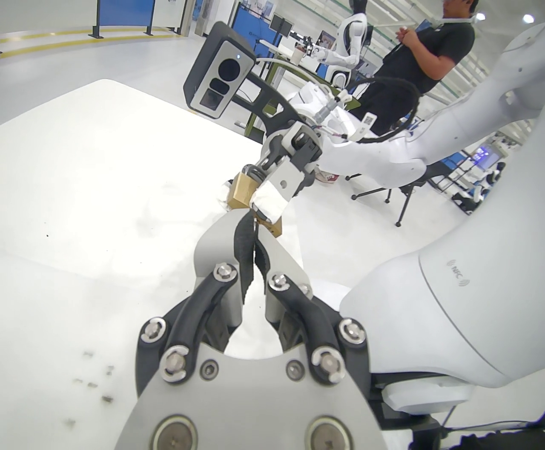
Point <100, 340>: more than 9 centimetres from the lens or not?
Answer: yep
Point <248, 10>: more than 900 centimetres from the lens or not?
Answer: nope
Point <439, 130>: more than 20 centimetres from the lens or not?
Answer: yep
